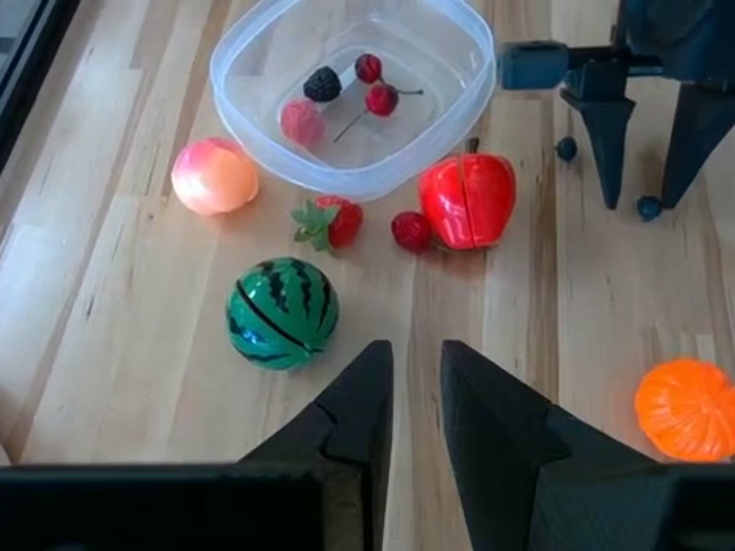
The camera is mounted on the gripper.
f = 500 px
Is the toy strawberry near (x=333, y=225) farther from the camera than pixel (x=111, y=198)?
[A] No [B] Yes
Answer: A
What's the z-distance of the small red berry near (x=409, y=231) from the camera?
[A] 16.3 cm [B] 30.6 cm [C] 8.7 cm [D] 57.6 cm
Answer: B
Is pixel (x=356, y=80) at a shallower depth than pixel (x=694, y=351)?
[A] No [B] Yes
Answer: A
Who is nearer to the camera, pixel (x=521, y=487) or pixel (x=729, y=288)?
[A] pixel (x=729, y=288) [B] pixel (x=521, y=487)
Answer: B
Work out how far pixel (x=236, y=363) is from the camera's viewpoint.
[A] 30.3 cm [B] 6.1 cm [C] 10.5 cm [D] 17.8 cm
Answer: A
What is the Euclidean distance between the toy strawberry near (x=333, y=225) and pixel (x=440, y=256)?
[A] 2.8 cm [B] 7.0 cm [C] 4.4 cm
Answer: B
I need the actual distance from pixel (x=356, y=80) to the small red berry near (x=409, y=231), not the on-screen one.
[A] 52.9 cm [B] 14.5 cm [C] 27.7 cm [D] 7.6 cm
Answer: B
